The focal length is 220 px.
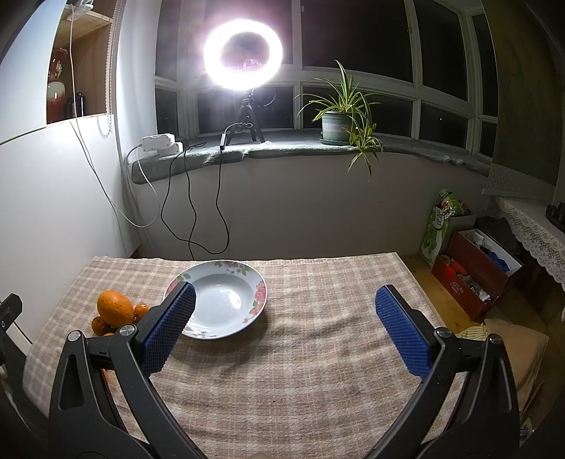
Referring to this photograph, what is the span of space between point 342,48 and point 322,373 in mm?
1615

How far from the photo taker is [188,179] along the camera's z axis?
25.11 inches

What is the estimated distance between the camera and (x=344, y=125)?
0.637 meters

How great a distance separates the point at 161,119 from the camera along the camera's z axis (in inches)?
39.13

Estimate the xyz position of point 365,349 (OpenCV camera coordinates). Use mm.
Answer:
(117, 182, 260)

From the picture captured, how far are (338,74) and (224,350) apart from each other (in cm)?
148.3

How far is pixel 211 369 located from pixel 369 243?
71.9 centimetres

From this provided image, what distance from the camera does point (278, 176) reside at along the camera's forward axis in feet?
2.169

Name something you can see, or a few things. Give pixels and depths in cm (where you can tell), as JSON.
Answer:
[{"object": "ring light", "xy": [243, 53]}, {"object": "potted plant", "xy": [337, 121], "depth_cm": 63.8}]

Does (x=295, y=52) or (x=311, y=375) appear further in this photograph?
(x=295, y=52)

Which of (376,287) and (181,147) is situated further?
(181,147)

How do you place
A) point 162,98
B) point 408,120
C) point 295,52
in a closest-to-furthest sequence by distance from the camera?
point 162,98, point 295,52, point 408,120

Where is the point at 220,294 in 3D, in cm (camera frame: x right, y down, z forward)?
(-11.3, 12.7, 36.2)

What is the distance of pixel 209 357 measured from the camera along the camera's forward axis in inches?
10.04

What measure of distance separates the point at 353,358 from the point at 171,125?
55.67 inches

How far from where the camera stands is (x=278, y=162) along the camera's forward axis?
643 millimetres

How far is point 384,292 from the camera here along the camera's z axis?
0.097 m

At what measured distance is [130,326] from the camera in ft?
0.208
